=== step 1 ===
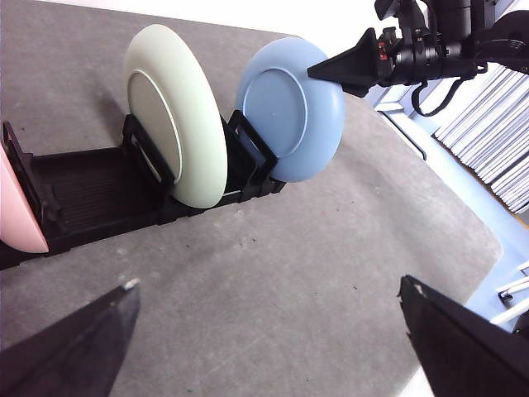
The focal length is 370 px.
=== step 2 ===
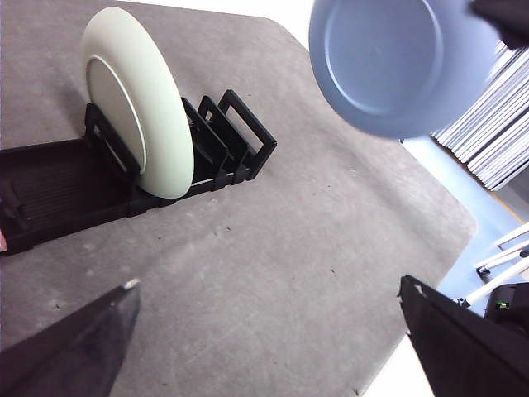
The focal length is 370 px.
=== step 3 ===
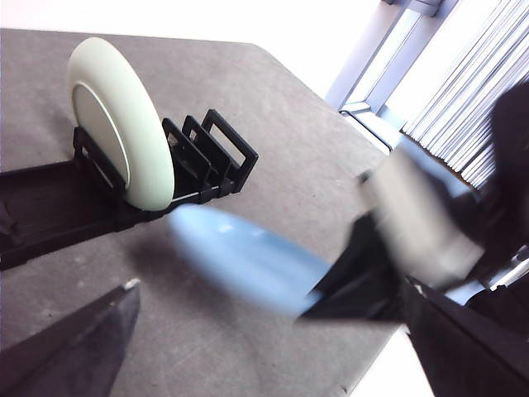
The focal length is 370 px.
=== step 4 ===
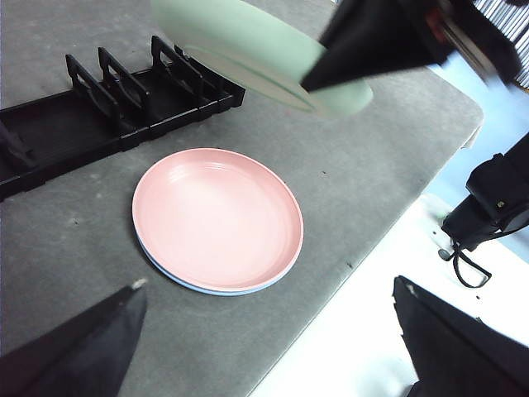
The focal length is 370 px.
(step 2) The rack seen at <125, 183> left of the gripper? Yes
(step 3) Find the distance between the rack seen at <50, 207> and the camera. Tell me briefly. Looks like 17 inches.
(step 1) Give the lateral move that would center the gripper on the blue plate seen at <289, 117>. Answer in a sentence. My estimate is 1 inch right.
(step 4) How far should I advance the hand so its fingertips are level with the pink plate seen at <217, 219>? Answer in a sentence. The pink plate seen at <217, 219> is 13 inches ahead.
